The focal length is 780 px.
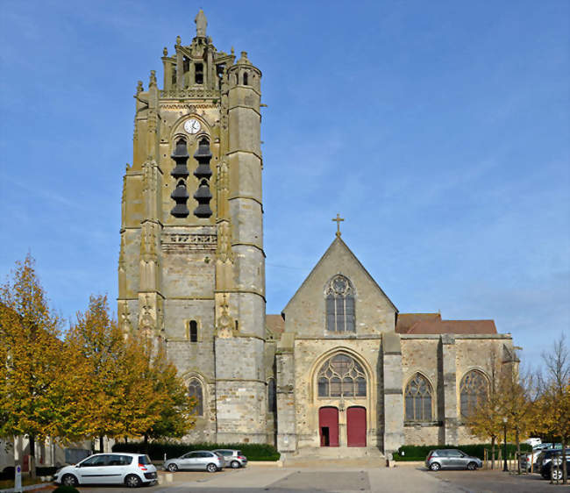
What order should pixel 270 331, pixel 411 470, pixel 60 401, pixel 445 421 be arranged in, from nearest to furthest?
pixel 60 401
pixel 411 470
pixel 445 421
pixel 270 331

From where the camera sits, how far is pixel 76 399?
27.9 meters

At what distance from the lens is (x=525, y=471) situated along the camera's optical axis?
3566cm

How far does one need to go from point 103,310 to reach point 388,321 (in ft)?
57.7

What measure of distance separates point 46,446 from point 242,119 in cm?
2113

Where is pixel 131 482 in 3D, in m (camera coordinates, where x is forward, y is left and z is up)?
(27.08, 5.32, -8.21)

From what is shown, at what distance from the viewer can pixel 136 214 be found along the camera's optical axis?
1773 inches

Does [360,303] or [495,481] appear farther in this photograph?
[360,303]

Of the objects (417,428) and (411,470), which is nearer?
(411,470)

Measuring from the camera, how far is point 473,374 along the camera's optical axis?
147 ft

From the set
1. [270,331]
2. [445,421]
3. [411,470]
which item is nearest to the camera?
[411,470]

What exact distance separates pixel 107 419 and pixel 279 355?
13623 mm

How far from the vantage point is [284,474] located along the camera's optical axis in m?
33.6

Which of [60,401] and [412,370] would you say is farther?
[412,370]

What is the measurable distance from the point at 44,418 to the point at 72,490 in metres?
7.69

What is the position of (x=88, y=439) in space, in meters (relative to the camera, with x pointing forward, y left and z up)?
(31.94, 8.07, -7.89)

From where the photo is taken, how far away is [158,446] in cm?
4097

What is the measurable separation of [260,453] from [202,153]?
1782cm

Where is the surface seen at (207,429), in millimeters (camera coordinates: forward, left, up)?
(43125, 4295, -10119)

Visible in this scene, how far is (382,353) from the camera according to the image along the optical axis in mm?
44844

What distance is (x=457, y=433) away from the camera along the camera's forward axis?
4297 centimetres

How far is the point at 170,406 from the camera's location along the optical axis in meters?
38.4

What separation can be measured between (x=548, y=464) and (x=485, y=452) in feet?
28.7
